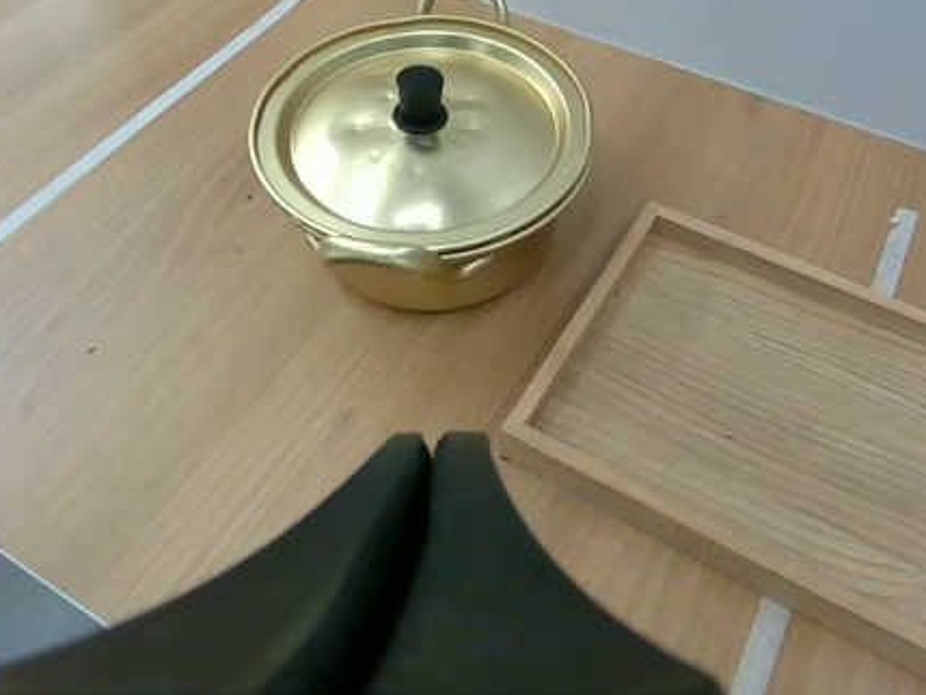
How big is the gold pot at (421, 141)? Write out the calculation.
True size ≈ 17.0 cm
Edge pixels: (341, 32), (532, 272)
Apparent size = sqrt((532 - 341)^2 + (272 - 32)^2) = 307 px
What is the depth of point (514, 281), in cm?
43.7
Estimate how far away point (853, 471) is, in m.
0.37
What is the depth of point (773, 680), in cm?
32.2
